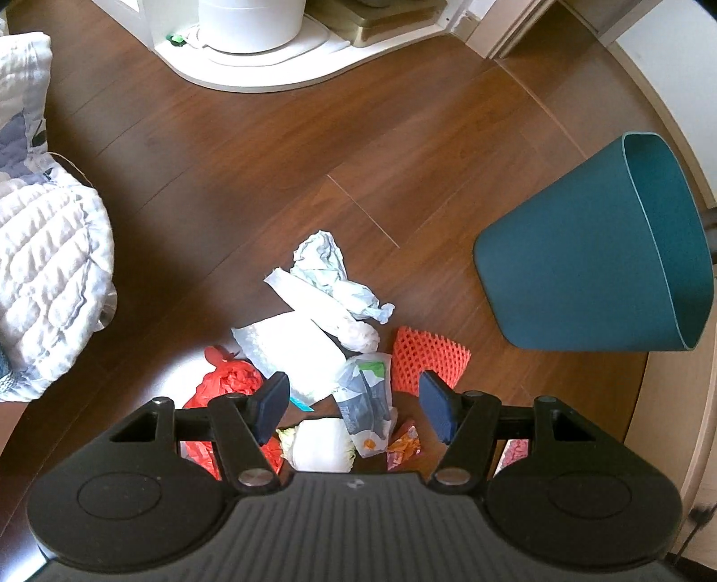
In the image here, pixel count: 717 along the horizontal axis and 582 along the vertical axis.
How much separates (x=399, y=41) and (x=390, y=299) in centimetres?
50.4

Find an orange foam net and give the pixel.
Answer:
[428,358]

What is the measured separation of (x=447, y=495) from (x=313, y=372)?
13.06 inches

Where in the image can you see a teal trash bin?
(595, 263)

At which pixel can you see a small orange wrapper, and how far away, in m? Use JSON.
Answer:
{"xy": [402, 446], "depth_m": 0.388}

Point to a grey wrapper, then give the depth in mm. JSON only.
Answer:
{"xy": [365, 402], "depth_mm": 370}

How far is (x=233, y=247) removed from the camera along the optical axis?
1.212 feet

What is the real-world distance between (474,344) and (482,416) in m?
0.379

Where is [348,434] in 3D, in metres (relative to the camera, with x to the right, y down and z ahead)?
(-0.022, 0.157, 0.367)

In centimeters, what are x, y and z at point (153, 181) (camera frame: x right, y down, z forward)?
(-27.5, -15.1, 34.7)

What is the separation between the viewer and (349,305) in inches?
15.42

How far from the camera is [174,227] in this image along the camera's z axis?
350 mm

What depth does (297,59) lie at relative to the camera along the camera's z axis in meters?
0.426

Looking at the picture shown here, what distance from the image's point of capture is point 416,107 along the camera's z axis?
486mm

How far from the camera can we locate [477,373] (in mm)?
442

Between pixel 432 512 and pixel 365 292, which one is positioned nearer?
pixel 432 512

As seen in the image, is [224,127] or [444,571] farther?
[224,127]

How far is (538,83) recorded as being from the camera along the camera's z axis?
634 mm

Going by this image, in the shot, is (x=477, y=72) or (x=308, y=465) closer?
(x=308, y=465)

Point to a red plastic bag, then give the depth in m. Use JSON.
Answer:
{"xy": [226, 381], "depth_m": 0.323}

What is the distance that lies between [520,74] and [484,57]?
11.4 centimetres

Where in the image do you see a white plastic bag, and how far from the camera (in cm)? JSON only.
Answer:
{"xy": [291, 353], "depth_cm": 36.8}

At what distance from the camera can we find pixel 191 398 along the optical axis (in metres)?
0.326
